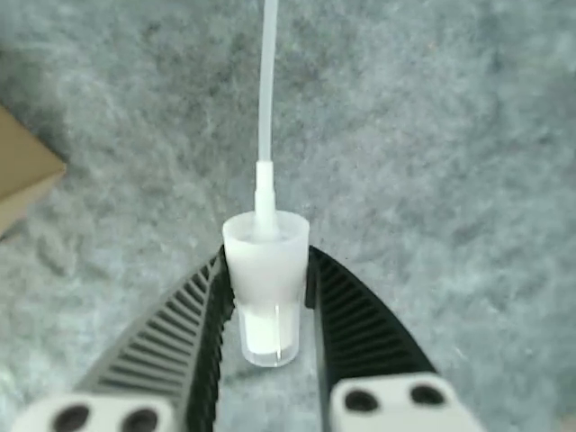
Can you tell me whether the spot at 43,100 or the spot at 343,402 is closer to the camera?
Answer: The spot at 343,402
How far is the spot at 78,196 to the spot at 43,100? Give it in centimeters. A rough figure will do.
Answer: 3 cm
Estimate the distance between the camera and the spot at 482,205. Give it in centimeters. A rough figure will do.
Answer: 15 cm
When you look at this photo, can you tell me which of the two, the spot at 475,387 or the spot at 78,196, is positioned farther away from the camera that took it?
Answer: The spot at 475,387
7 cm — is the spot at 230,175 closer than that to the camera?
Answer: No
